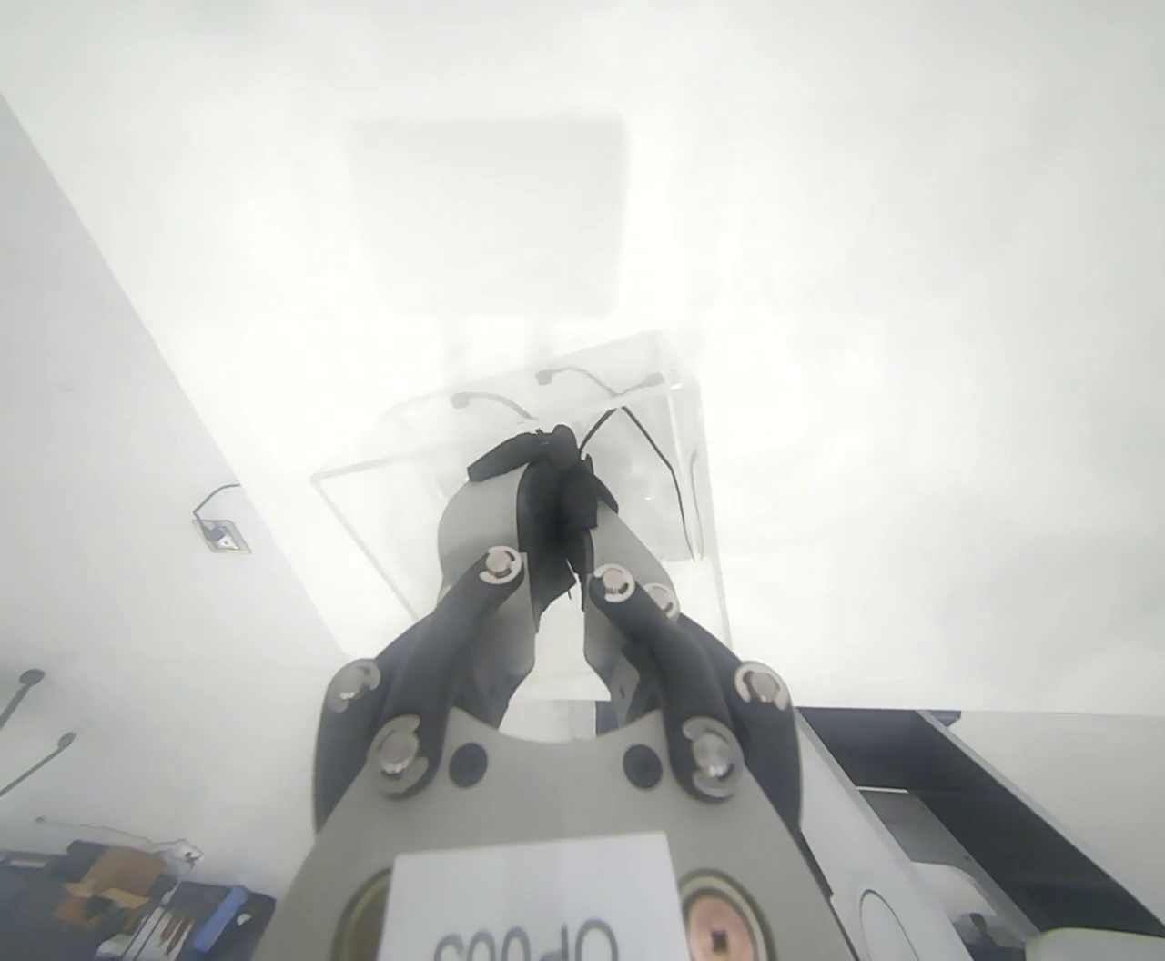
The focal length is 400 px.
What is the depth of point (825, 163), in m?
0.09
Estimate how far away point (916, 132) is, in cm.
8.9
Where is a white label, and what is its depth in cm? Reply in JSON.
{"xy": [584, 899], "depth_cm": 4.7}
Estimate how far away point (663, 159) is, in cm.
9.5
